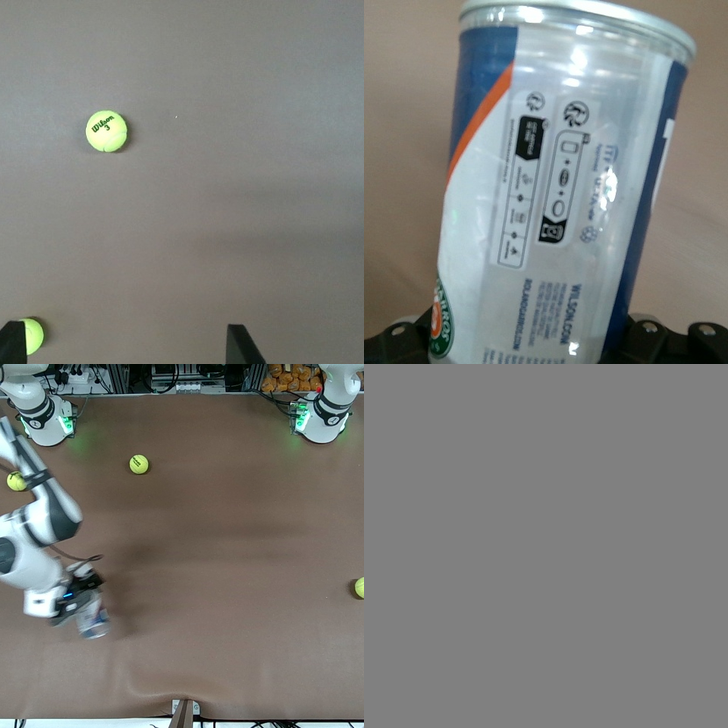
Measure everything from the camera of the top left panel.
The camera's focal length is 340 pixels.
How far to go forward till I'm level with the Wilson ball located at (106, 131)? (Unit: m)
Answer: 0.404 meters
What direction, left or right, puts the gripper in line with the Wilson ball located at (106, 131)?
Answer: left
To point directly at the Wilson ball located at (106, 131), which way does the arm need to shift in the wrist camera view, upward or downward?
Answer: up
